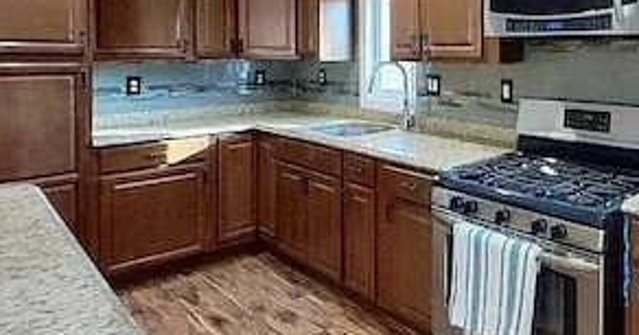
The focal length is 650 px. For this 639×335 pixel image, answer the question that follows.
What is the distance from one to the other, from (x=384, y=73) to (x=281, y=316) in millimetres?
1694

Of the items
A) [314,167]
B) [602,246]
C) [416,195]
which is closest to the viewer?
[602,246]

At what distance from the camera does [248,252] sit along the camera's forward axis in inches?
177

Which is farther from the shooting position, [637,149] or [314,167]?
[314,167]

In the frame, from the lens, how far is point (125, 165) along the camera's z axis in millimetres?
3947

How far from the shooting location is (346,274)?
3467 mm

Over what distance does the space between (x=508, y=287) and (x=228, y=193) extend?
247 centimetres

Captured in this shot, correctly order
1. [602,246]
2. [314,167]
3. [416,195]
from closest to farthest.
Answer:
1. [602,246]
2. [416,195]
3. [314,167]

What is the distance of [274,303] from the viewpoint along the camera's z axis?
11.9 ft

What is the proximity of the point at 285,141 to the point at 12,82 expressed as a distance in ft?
4.50

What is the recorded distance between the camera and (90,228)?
387cm

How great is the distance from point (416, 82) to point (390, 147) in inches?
30.8

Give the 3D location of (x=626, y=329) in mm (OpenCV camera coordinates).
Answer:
(956, 512, 1905)

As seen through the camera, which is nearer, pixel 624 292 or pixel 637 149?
pixel 624 292

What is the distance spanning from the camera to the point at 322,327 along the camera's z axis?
328 cm

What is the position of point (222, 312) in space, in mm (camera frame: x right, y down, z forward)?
(-467, 739, 3577)

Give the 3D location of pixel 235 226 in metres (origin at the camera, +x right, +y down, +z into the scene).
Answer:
(-0.49, 0.37, 4.34)

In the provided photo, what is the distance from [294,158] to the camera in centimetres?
393

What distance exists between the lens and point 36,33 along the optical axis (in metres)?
3.63

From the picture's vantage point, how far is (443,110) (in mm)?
3665

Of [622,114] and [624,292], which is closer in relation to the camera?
[624,292]

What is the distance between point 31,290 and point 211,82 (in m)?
3.73

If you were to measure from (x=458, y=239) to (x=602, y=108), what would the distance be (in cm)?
84
